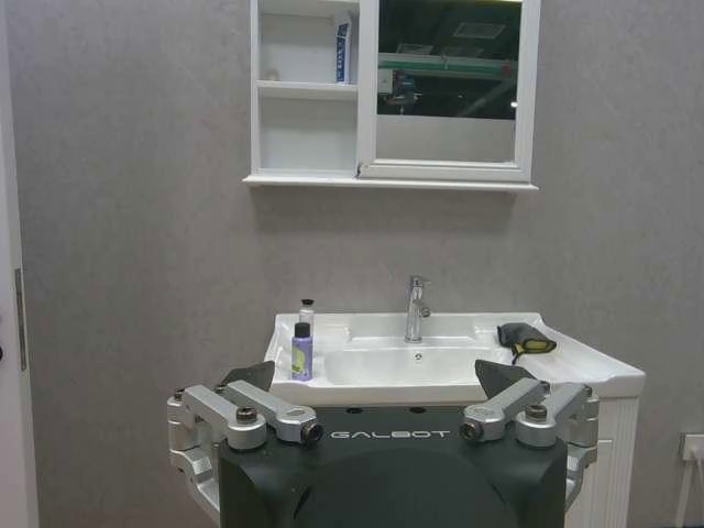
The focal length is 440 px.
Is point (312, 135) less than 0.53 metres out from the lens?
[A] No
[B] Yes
A
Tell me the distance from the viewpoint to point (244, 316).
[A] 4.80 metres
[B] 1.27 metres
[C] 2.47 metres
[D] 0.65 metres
B
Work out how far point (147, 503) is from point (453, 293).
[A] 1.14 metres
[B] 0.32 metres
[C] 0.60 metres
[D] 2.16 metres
A
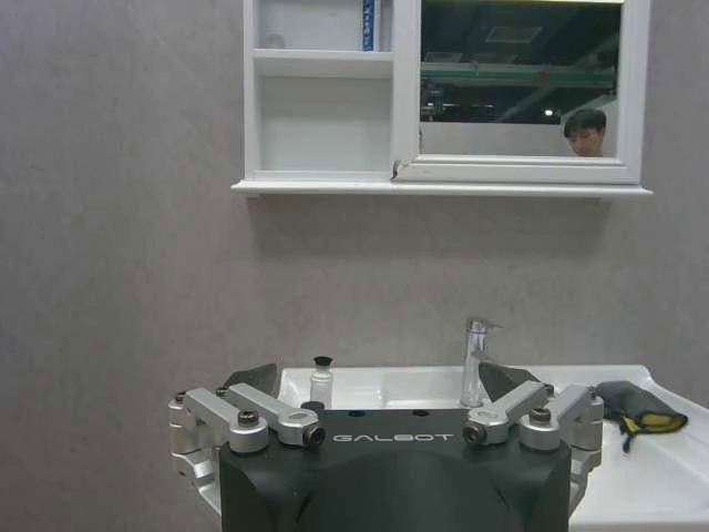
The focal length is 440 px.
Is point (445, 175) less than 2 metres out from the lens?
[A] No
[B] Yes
B
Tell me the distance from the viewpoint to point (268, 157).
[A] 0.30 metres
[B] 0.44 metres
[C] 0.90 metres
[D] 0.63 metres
C
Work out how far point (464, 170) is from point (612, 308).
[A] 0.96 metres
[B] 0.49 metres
B
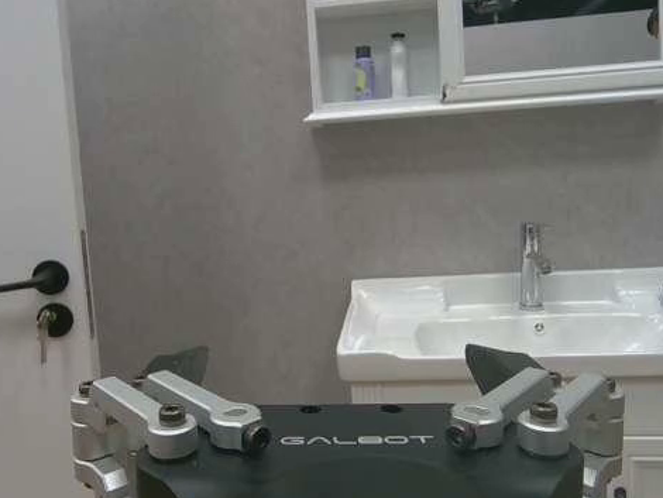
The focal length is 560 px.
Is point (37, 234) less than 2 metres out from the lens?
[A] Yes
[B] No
A
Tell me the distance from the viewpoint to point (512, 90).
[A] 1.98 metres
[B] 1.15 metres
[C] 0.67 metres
B
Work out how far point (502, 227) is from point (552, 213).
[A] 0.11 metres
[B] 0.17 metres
A
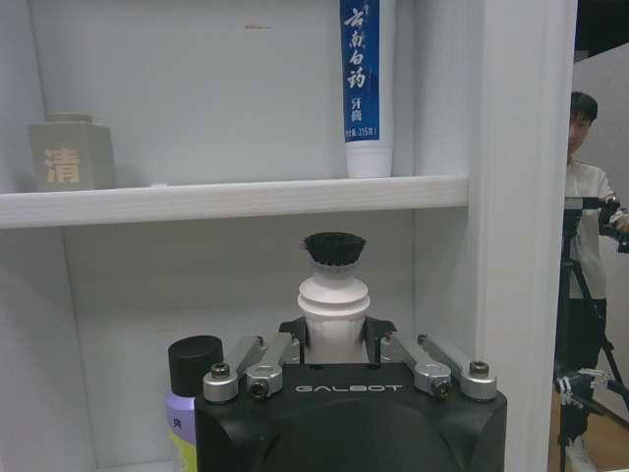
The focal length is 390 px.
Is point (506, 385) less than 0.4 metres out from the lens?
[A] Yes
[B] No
A
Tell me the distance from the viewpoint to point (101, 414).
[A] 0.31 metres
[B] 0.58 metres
A
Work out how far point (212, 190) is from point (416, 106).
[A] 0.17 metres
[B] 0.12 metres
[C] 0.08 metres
A
